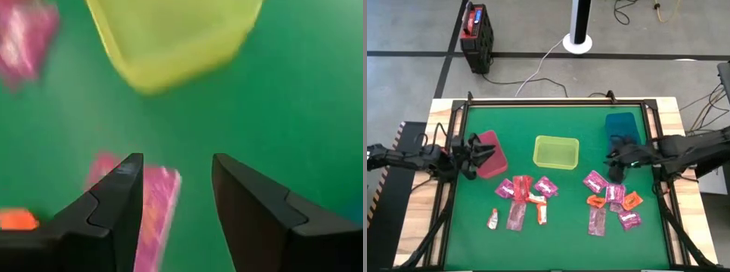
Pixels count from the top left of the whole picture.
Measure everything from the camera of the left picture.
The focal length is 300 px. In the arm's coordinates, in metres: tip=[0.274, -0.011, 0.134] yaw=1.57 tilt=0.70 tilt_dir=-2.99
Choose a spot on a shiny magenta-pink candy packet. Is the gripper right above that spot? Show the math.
Shiny magenta-pink candy packet: at (157, 196)
Going straight down, the gripper lands at: (193, 199)
Offset right in the picture ≈ -0.029 m
Offset up in the picture ≈ 0.002 m
Picture right, in the arm's axes = (cos(yaw), sin(yaw)) = (cos(1.57), sin(1.57)) = (0.001, 1.000)
Picture up, in the arm's axes = (-sin(yaw), cos(yaw)) = (-1.000, 0.001)
Move = offset right × picture right + offset up × picture up = -0.029 × (0.001, 1.000) + 0.002 × (-1.000, 0.001) = (-0.002, -0.029) m
Goal = tip + move = (0.274, -0.011) + (-0.002, -0.029) = (0.272, -0.040) m
Distance to move = √((-0.002)² + (-0.029)²) = 0.029 m
Lined up (within 0.02 m)? 0.029 ≥ 0.02, so no
